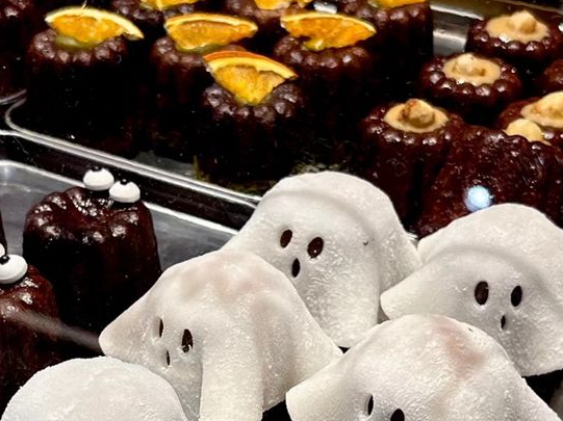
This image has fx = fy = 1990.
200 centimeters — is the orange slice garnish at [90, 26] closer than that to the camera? yes
